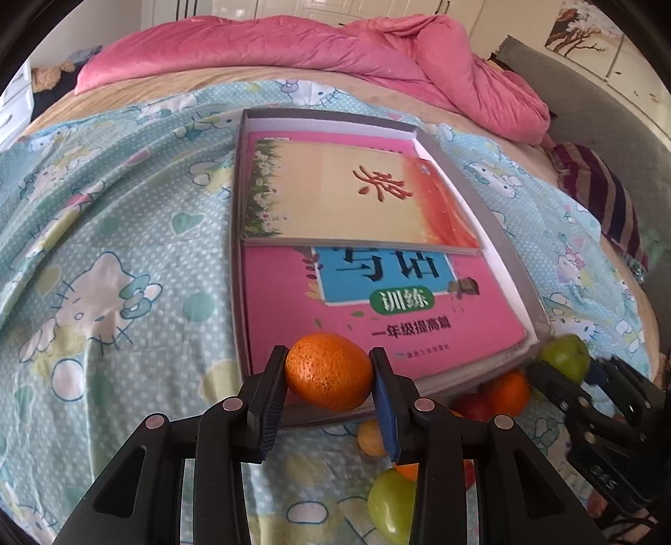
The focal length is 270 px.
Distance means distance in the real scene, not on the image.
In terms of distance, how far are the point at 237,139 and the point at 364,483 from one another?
0.273 meters

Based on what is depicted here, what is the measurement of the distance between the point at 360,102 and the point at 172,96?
296mm

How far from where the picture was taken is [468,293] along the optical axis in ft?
0.654

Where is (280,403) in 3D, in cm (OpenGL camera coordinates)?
(-2.0, -4.6, -8.5)

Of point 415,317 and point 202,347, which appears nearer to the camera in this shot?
point 202,347

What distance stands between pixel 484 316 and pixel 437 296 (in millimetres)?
46

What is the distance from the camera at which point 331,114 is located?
281 millimetres

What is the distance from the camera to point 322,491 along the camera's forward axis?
0.340 ft

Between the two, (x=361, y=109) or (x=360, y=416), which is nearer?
(x=360, y=416)

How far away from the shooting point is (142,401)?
100 mm

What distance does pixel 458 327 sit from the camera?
178 mm

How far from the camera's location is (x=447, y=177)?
0.274 meters

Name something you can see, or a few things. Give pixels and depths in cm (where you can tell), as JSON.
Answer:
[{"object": "gray box", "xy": [488, 214], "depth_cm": 22.8}, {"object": "pink workbook", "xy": [380, 309], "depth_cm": 17.3}, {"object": "tangerine", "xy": [329, 371], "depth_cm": 9.0}, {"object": "pink duvet", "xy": [316, 55]}]

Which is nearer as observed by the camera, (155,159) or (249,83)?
(155,159)

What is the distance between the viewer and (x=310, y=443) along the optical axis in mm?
122

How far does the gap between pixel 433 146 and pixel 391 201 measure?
0.442ft

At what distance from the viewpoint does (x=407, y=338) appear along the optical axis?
165mm

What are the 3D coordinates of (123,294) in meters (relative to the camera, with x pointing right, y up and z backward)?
(-0.147, -0.013, -0.142)
